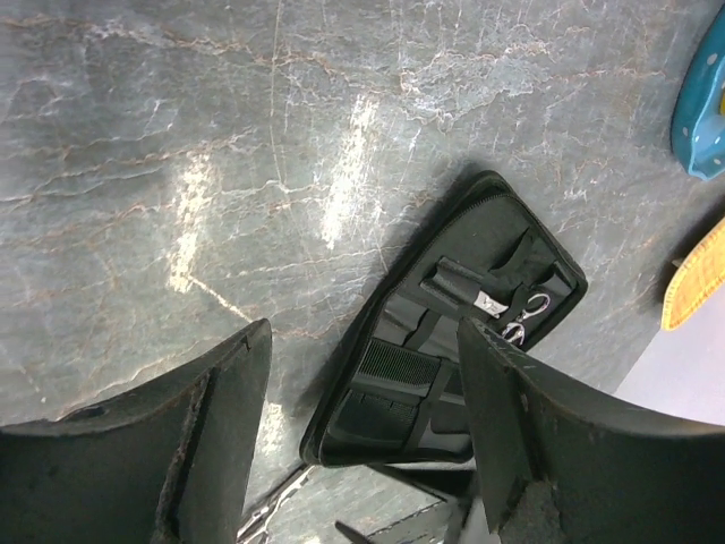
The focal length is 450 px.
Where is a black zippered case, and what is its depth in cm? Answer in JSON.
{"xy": [393, 408], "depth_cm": 32.1}
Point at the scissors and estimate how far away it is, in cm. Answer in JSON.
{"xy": [529, 311], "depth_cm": 37.0}
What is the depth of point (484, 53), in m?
0.222
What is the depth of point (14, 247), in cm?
15.2
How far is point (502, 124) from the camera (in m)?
0.255
